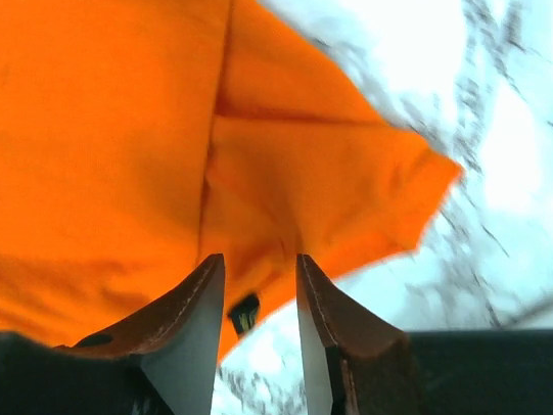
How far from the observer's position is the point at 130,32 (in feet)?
0.402

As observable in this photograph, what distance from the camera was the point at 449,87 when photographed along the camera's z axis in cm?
15.0

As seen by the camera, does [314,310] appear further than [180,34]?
No

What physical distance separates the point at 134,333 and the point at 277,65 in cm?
9.6

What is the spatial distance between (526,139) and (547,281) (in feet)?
0.308

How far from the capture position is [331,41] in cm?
13.6

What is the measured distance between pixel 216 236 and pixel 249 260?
18 mm

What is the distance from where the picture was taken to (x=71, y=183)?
14.4 centimetres

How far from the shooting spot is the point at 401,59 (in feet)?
0.466

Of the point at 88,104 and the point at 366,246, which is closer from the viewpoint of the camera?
the point at 88,104

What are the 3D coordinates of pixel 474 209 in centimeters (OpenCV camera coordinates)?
(9.0, 0.1, 18.2)

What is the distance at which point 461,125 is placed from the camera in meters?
0.159

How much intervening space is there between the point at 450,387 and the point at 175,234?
13.8cm

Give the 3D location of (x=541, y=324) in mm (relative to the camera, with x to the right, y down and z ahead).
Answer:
(143, 63, 213)

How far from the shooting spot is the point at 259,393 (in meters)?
0.231

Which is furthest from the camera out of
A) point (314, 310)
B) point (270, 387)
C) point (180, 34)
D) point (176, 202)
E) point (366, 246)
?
point (270, 387)

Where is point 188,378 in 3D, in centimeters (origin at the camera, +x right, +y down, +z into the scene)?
(-2.1, 4.1, 9.5)

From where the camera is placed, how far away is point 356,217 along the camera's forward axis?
16.0 centimetres

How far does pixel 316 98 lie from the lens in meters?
0.141

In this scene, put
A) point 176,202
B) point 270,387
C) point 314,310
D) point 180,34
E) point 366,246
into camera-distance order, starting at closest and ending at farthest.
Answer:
point 314,310 → point 180,34 → point 176,202 → point 366,246 → point 270,387

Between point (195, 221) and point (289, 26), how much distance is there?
79 millimetres

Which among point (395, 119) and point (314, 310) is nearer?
point (314, 310)

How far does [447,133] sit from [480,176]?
0.096ft
